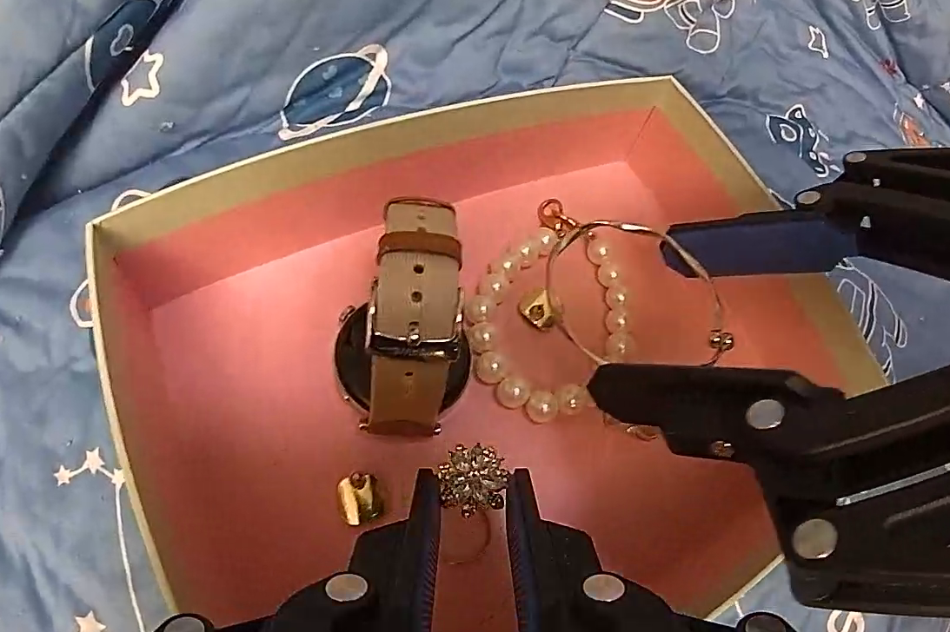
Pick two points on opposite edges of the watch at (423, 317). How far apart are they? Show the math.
Physical size ≈ 1.9 cm
Endpoints: (367, 314), (461, 320)
Size in the image = √((461 - 367)² + (320 - 314)²) = 94 px
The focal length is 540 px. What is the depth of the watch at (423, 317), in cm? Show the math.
Distance from the camera = focal length · physical size / size in the image = 540 · 1.9 / 94 = 10.9 cm
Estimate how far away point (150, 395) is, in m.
0.121
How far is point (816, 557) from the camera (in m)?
0.061
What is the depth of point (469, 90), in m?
0.210
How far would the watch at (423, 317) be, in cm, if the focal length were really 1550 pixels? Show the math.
Distance from the camera = focal length · physical size / size in the image = 1550 · 1.9 / 94 = 31.3 cm
